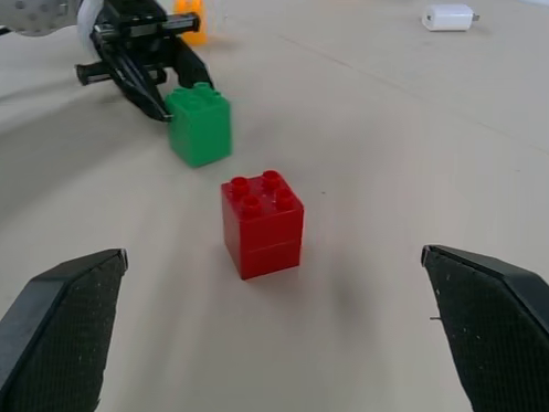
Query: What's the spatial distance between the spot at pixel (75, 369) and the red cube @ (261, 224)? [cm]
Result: 12.9
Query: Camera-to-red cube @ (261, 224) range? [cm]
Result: 19.5
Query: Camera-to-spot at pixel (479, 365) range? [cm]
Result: 8.0
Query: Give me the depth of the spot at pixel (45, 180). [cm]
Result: 27.3
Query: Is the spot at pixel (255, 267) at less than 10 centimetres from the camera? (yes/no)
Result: no
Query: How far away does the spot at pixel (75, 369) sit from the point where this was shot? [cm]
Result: 7.0
